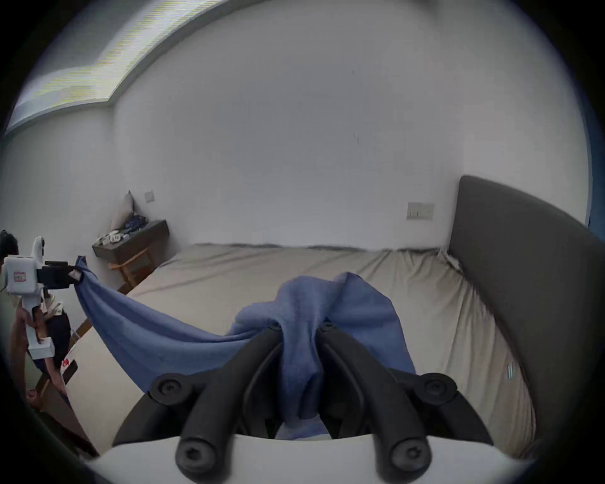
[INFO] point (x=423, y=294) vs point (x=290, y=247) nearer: point (x=423, y=294)
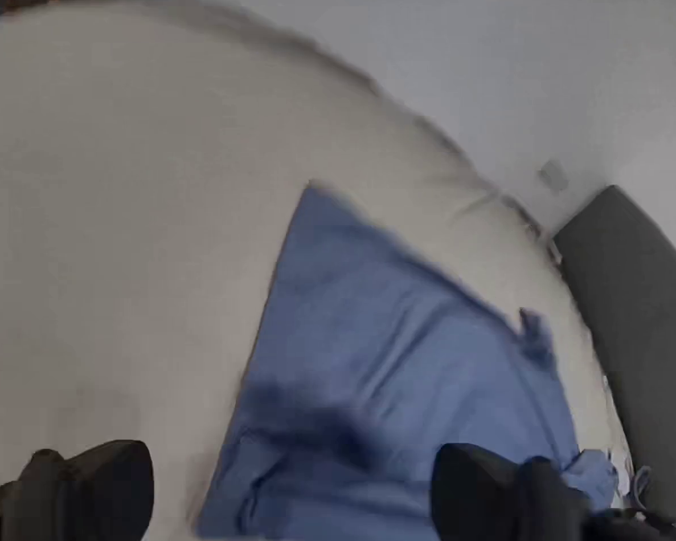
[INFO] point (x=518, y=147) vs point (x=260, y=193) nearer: point (x=260, y=193)
